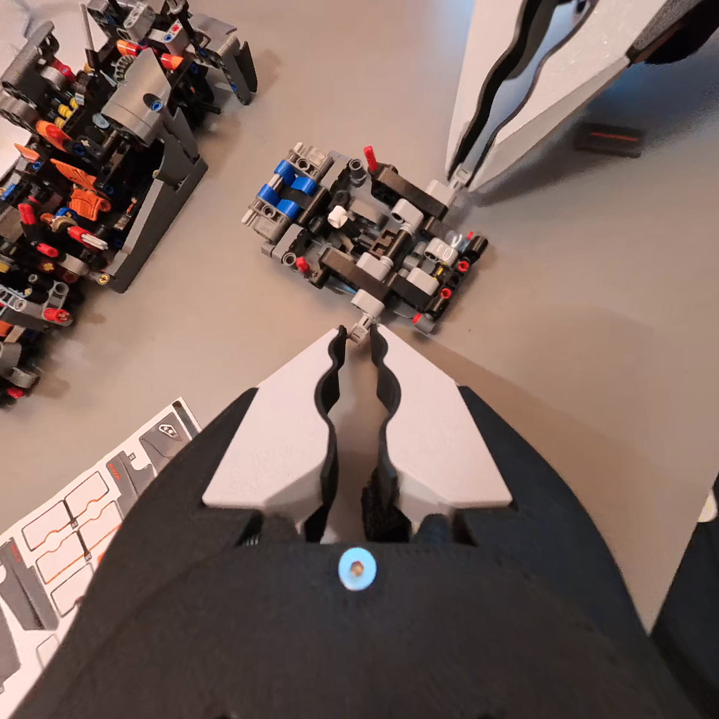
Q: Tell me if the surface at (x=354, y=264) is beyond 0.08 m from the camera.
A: Yes
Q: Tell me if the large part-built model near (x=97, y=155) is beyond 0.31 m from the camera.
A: No
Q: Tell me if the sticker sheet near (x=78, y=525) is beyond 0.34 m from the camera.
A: No
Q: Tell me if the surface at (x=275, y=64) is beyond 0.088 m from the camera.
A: Yes
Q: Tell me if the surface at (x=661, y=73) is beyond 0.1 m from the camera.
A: Yes
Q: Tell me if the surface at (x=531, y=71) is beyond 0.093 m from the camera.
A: Yes
